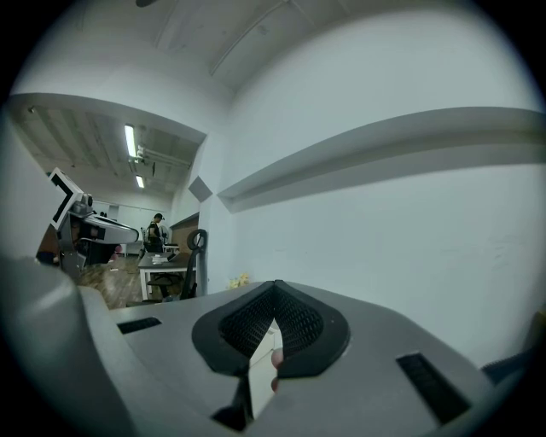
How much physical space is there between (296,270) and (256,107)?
1220 mm

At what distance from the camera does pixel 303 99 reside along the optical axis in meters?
0.530

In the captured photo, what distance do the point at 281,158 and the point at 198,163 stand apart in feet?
3.097

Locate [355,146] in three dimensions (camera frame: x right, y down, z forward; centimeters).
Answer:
(34.1, -30.3, 45.4)

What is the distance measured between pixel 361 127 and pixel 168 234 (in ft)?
20.314

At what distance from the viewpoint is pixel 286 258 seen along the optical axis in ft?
2.244

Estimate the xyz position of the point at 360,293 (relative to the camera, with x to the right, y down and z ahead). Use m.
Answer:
(0.341, 0.301, 0.417)

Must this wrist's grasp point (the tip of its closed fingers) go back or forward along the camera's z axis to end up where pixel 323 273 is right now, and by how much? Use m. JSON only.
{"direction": "forward", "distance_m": 0.429}

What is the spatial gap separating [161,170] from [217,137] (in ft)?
11.552

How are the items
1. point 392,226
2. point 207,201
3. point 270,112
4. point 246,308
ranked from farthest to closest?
point 207,201 → point 270,112 → point 392,226 → point 246,308

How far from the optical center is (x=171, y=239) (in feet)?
14.324

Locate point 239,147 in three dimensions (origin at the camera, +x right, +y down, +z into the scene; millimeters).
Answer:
(-275, -544, 902)

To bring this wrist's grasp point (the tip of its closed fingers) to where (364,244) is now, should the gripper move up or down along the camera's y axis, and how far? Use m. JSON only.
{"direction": "down", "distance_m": 0.052}

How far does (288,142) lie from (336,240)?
502 mm

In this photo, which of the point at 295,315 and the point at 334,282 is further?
the point at 334,282

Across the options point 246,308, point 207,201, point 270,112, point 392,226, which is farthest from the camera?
point 207,201

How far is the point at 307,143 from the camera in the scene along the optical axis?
1.602ft

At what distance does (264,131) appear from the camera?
0.705 metres

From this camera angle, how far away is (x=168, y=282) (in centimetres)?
208.4

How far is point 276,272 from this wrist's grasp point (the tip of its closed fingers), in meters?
0.661

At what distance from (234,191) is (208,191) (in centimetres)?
26.9

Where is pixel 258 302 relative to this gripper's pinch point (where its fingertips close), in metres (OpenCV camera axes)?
(-0.005, 0.010, -0.021)

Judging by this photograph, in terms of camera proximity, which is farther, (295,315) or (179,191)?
(179,191)

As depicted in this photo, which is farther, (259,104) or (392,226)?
(259,104)

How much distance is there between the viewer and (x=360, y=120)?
0.341 m

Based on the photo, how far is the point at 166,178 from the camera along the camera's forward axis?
356.3 centimetres

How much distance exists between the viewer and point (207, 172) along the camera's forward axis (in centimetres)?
102.6
